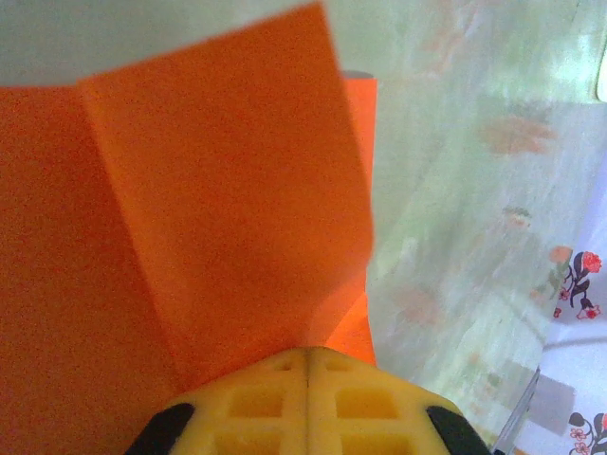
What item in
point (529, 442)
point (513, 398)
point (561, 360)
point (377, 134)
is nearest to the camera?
point (377, 134)

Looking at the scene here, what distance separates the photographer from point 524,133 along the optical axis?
19.5 cm

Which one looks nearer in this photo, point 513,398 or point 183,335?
point 183,335

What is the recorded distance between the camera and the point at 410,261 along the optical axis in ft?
0.424

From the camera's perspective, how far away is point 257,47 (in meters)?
0.061

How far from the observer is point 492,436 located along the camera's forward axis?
39.7 centimetres

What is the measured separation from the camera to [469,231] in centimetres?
16.8

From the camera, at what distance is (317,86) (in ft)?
0.236

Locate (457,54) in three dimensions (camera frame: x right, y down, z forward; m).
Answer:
(0.049, -0.055, 0.117)

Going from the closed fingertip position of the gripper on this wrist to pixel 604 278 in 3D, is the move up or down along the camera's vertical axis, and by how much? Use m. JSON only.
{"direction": "down", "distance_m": 0.045}

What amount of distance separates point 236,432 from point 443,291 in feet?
0.415

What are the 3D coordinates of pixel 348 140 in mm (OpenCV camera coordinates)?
(10, -19, 83)

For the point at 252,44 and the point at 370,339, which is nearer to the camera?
the point at 252,44

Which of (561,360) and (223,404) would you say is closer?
(223,404)

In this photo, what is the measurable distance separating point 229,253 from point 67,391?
32 millimetres

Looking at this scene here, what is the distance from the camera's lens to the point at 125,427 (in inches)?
2.44

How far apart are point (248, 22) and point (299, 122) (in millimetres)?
19

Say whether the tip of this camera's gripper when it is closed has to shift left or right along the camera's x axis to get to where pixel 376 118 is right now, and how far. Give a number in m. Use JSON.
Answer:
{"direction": "right", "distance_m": 0.017}

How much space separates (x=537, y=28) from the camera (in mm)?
166

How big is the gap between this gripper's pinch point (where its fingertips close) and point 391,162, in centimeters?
5.4

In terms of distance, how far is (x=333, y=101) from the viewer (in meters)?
0.077

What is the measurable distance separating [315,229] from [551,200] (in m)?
0.295

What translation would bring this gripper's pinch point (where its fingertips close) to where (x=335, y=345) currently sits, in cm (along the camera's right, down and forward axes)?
(0.8, 0.2, 0.6)

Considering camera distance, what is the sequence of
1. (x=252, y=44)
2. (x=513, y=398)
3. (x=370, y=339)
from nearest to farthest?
(x=252, y=44) < (x=370, y=339) < (x=513, y=398)

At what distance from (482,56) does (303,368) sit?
122 mm

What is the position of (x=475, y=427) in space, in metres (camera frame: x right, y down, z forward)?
(0.143, 0.167, 0.306)

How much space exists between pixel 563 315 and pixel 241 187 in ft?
2.240
